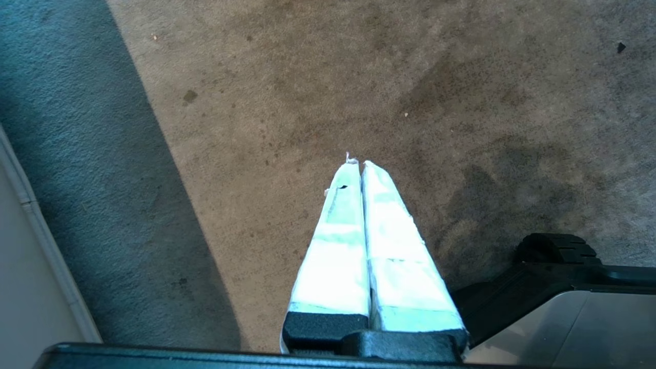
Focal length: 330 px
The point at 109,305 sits 62.3 centimeters from the camera.
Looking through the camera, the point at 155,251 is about 60.6 centimeters away.
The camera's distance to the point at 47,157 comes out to 58.7 centimeters.
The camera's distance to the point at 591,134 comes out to 55.2 centimeters.
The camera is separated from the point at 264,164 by 57.6 centimeters.
